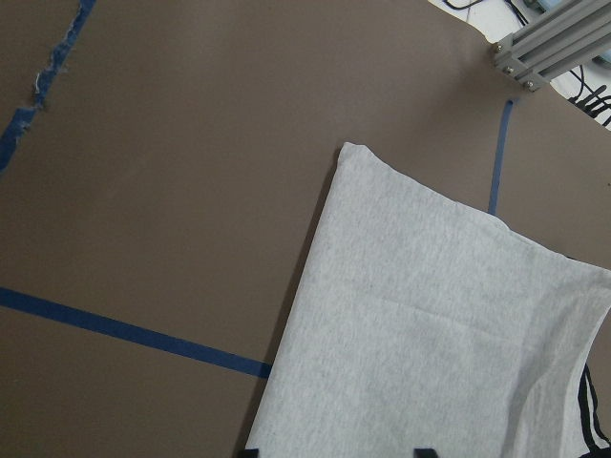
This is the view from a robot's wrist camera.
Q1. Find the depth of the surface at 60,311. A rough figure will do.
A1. approximately 27 cm

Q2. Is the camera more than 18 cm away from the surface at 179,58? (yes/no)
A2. yes

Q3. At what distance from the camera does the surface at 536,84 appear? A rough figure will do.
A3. approximately 50 cm

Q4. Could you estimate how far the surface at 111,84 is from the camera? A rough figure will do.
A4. approximately 31 cm

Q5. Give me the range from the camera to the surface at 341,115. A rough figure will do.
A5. approximately 39 cm

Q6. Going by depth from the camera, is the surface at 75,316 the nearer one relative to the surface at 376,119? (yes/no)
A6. yes

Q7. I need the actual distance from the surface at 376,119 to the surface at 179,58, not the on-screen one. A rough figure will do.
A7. approximately 18 cm

